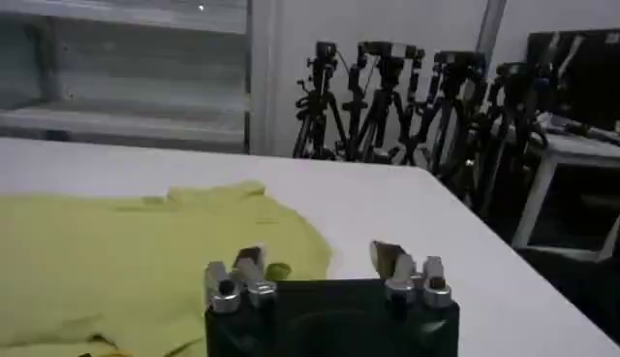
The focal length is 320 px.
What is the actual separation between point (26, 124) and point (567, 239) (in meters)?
2.180

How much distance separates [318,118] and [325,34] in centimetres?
64.3

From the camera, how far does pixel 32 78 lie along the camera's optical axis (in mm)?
1316

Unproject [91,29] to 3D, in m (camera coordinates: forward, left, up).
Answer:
(1.332, 0.934, 0.649)

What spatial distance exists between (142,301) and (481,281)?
0.368m

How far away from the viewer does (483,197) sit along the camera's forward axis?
1.324 meters

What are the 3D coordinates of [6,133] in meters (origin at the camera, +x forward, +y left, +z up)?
(1.207, 1.168, 0.194)

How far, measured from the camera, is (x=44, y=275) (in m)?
0.319

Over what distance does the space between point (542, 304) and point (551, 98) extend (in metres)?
1.295

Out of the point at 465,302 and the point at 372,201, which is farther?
the point at 372,201

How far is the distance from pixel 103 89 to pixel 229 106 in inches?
21.97

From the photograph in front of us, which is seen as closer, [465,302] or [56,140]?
[465,302]

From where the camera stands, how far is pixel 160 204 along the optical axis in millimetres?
481

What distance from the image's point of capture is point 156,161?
647 mm

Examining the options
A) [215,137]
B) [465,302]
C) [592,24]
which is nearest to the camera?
[465,302]

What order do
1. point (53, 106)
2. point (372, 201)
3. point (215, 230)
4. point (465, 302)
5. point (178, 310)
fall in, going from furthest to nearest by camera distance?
point (53, 106) → point (372, 201) → point (215, 230) → point (465, 302) → point (178, 310)

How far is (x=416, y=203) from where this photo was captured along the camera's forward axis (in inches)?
22.51

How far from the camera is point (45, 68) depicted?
135.2 centimetres

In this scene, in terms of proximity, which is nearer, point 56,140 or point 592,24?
point 56,140

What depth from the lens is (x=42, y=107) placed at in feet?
4.118

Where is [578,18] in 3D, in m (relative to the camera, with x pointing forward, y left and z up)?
(1.601, -1.335, 0.832)

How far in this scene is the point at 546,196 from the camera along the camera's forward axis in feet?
4.322

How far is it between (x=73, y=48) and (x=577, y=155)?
2099 millimetres
